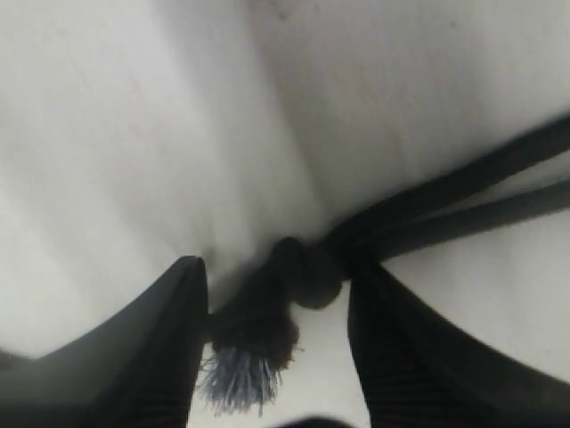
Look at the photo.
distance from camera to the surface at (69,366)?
6.9 cm

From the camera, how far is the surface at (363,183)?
12.5 cm

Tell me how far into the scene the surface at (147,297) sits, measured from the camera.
9.8 cm

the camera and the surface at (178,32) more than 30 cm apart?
Nope

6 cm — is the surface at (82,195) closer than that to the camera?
Nope

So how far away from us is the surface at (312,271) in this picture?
13.4 cm

